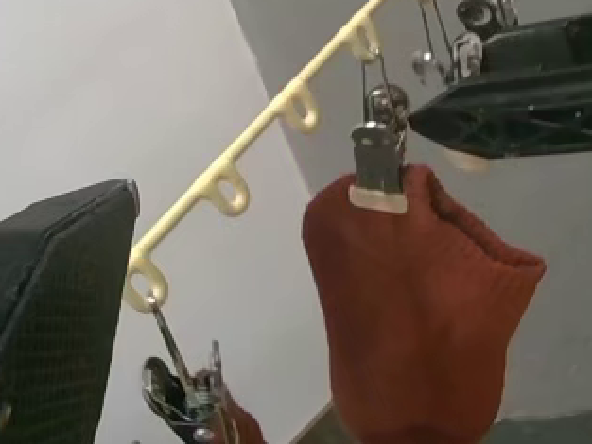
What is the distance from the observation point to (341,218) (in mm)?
254

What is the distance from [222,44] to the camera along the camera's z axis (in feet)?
3.169

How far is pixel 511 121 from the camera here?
0.214 m

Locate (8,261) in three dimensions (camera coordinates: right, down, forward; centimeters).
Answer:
(-2.8, 0.4, 7.5)

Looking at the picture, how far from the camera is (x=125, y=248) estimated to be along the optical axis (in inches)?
3.97

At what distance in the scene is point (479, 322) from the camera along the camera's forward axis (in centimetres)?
25.3

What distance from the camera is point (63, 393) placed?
0.259ft

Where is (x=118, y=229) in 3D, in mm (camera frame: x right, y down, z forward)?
(-23, 1, 98)

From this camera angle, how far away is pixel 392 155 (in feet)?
0.737

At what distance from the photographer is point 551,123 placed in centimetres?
20.2

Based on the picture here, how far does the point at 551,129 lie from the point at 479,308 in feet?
0.239

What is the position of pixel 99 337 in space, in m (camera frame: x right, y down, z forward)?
(-0.023, 0.013, 0.090)

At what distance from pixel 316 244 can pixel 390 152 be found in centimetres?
5.5

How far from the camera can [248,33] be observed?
96.7cm

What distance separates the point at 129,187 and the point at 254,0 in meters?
0.877
